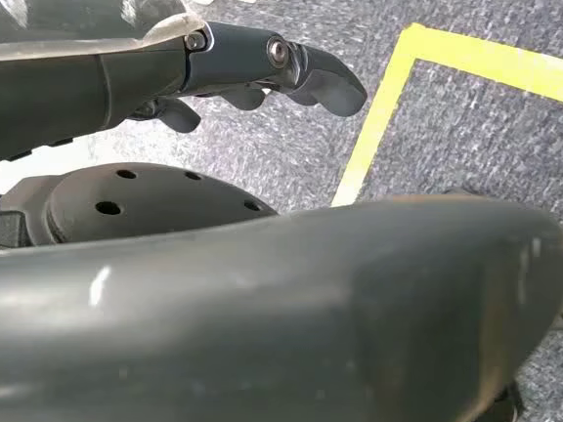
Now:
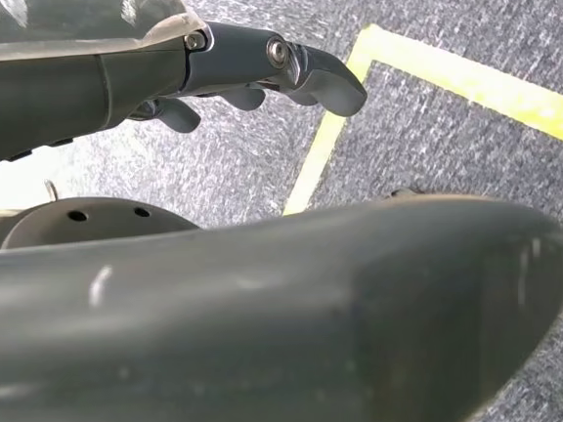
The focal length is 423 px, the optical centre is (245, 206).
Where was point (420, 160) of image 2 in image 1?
[472, 158]
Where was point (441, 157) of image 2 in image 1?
[495, 153]
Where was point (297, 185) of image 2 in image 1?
[339, 192]
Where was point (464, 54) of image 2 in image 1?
[517, 43]
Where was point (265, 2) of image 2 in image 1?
[301, 12]
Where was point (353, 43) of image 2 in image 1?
[394, 44]
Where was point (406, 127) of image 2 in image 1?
[454, 125]
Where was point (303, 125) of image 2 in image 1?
[344, 131]
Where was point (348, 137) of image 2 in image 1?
[392, 139]
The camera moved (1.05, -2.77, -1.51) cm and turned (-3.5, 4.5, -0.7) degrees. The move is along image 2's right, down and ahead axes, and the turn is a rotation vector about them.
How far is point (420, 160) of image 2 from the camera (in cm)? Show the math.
In image 1: (472, 158)
Lens distortion: small
Corrected for the turn = (472, 158) rotated by (3.5, -4.5, 0.7) degrees = (433, 136)
Parallax in y = 136 - 160 = -24 px
Pixels from centre = 136 - 206 = -70 px
Depth = (focal length * move down - pixels from centre * move ahead) / parallax = (423 * (-2.77) - (-70) * (-1.51)) / (-24) = (-1171.71 - 105.7) / (-24) = -1277.41 / (-24) = 53.2 cm
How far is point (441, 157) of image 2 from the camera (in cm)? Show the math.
In image 1: (495, 153)
Lens distortion: small
Corrected for the turn = (495, 153) rotated by (3.5, -4.5, 0.7) degrees = (455, 132)
Parallax in y = 132 - 157 = -25 px
Pixels from centre = 132 - 206 = -74 px
Depth = (focal length * move down - pixels from centre * move ahead) / parallax = (423 * (-2.77) - (-74) * (-1.51)) / (-25) = (-1171.71 - 111.74) / (-25) = -1283.45 / (-25) = 51.3 cm
